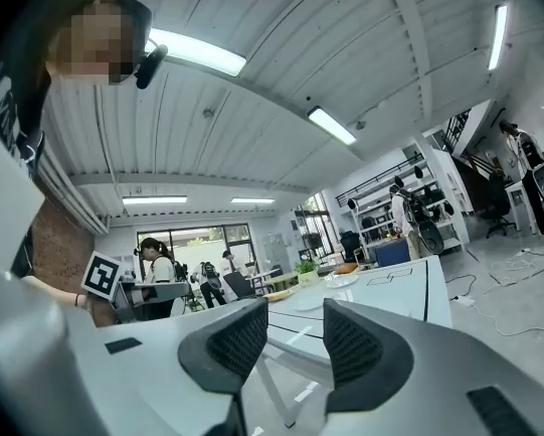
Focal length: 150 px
If you stretched a string from pixel x=267, y=249 straight to the table at x=391, y=285, how long would it be? Reply in plain English.
Answer:
Best guess: 14.5 ft.
Tell me the distance from the viewpoint to pixel x=364, y=165. Reply in plain English.
Answer:
The camera is 11.8 ft from pixel x=364, y=165.
Say whether the table at x=391, y=285 is located less than 3 ft from the camera that shot this. Yes or no?
Answer:
yes
Looking from the camera, how much further away is pixel x=267, y=249 than pixel x=252, y=199? Reply in plain English.
Answer:
Something like 3.3 ft.
